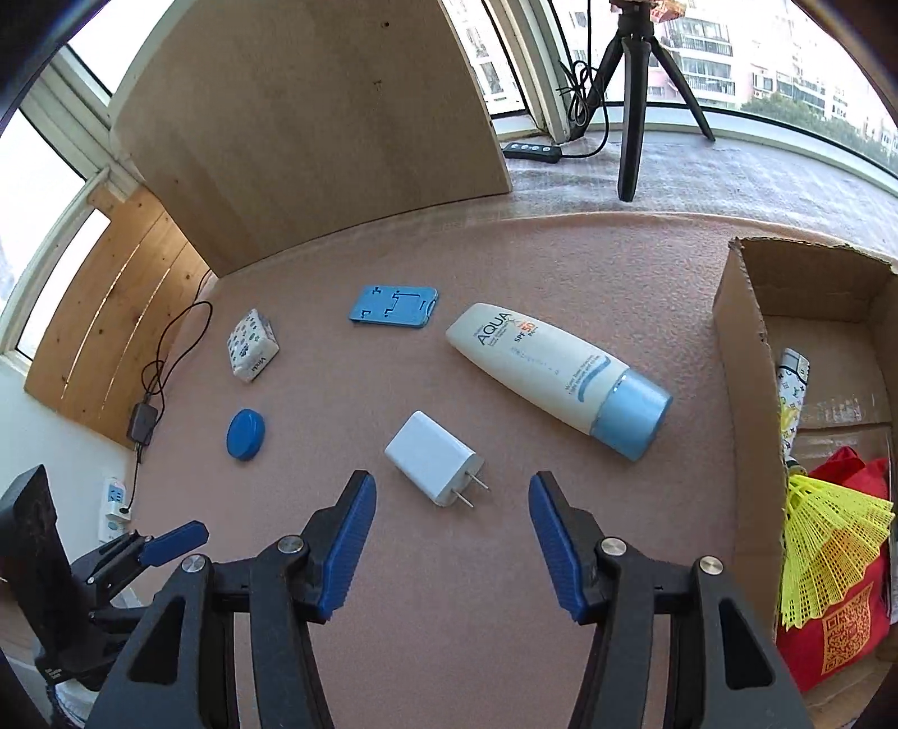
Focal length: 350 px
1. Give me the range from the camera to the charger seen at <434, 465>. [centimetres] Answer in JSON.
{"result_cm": 18.4}
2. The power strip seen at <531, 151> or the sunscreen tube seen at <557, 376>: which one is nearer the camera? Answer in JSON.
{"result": "sunscreen tube"}
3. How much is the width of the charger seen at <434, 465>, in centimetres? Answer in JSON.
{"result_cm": 3.5}
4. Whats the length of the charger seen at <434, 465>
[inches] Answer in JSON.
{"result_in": 2.0}
